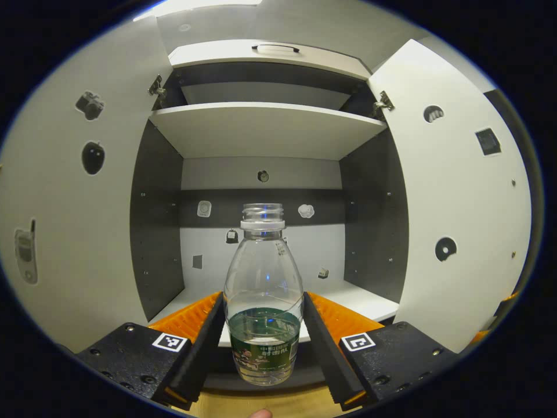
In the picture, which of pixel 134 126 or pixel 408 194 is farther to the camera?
pixel 408 194

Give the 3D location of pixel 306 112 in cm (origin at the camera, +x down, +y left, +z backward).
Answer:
(-21.2, -5.8, -31.2)

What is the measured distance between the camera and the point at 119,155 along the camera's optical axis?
0.556 feet

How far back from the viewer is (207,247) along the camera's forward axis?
1.585 feet

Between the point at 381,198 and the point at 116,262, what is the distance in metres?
0.522

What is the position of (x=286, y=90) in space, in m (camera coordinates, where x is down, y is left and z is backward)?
(-0.374, -0.029, -0.417)

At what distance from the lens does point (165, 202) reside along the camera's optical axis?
0.374 m

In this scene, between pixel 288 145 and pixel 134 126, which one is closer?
pixel 134 126

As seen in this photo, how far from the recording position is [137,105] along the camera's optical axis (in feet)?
0.597

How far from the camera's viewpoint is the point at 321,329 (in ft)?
0.273

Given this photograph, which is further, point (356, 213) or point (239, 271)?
point (356, 213)

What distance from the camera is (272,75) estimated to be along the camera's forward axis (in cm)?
34.9

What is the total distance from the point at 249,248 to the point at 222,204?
0.412 m

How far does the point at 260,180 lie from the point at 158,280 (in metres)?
0.404

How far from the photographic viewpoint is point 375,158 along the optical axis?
40.9 centimetres

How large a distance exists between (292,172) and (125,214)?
465mm

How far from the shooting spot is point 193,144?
0.408 meters

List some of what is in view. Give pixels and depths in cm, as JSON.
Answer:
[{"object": "white cabinet", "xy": [265, 130], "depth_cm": 38.3}]
